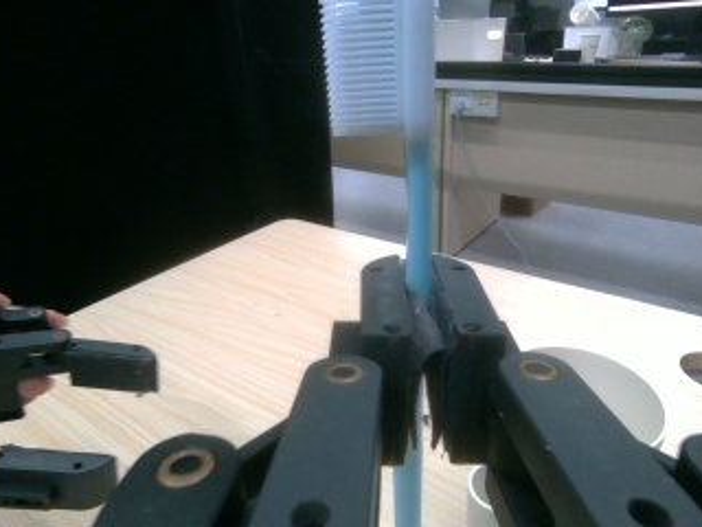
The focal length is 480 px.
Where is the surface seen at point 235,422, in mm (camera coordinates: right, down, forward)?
(-82, 114, 344)

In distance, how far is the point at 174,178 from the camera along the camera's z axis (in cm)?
129.3

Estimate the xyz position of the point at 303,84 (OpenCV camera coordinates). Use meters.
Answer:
(-0.131, -0.504, 1.349)

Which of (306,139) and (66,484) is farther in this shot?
(306,139)

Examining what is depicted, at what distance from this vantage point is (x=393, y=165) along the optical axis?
176.8 centimetres

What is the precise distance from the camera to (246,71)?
1336mm

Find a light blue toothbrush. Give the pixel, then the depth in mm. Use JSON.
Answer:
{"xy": [415, 209], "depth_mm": 91}

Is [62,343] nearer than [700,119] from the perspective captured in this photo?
Yes

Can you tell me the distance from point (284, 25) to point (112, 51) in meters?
0.442

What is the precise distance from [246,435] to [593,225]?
6.761 ft

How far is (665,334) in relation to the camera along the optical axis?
1.319ft

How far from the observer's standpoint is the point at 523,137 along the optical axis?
58.17 inches

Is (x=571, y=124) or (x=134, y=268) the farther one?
(x=571, y=124)

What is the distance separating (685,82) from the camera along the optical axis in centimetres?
83.0

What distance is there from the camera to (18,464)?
175mm

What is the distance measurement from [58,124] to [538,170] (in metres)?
1.307

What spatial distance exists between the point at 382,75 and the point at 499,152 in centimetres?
156.8

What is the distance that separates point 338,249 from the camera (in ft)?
1.928
